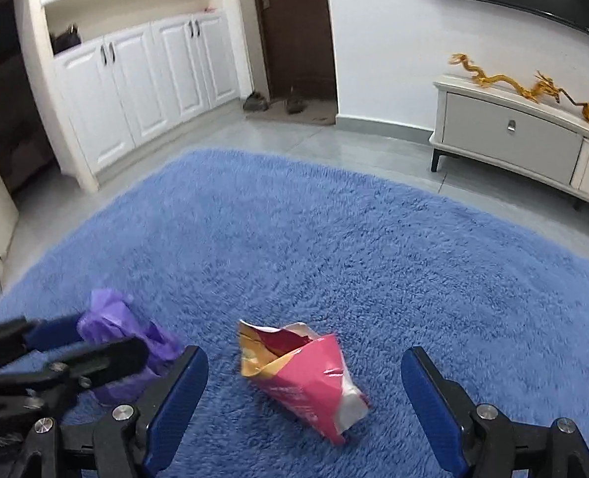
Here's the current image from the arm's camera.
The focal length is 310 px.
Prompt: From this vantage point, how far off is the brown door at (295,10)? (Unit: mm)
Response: 1866 mm

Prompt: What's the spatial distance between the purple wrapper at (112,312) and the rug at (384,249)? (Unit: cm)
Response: 16.7 cm

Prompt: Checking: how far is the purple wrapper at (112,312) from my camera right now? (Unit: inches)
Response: 5.2 in

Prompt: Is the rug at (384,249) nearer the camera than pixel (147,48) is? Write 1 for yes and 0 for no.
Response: 1

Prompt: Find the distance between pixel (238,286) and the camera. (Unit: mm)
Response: 186 mm

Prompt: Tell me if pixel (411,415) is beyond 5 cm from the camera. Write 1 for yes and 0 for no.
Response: 1

